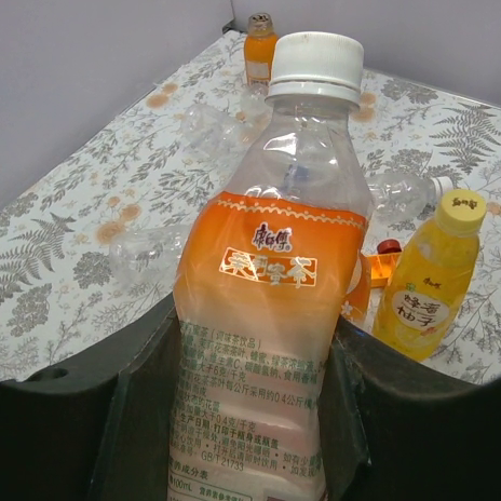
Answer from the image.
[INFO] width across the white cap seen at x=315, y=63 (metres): 0.02
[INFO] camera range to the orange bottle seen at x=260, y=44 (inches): 26
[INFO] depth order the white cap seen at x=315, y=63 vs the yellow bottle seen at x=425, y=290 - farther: yellow bottle
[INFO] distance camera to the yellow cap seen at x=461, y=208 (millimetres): 280
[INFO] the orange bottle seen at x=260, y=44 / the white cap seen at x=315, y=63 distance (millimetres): 600
